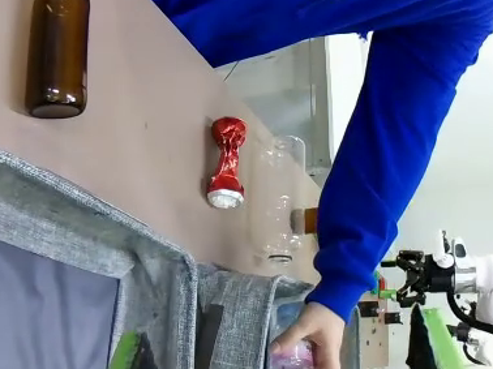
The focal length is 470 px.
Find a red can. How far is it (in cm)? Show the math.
Location: (227, 161)
Endpoints: (224, 209), (228, 118)
Size in pixels = √((228 - 224)² + (209 - 118)²) = 91 px
Actual size ≈ 13.0 cm
Depth = focal length · actual size / size in pixels = 470 · 13.0 / 91 = 67.1 cm
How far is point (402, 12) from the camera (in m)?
0.602
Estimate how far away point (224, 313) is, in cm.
53.8
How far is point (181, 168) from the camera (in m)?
0.604
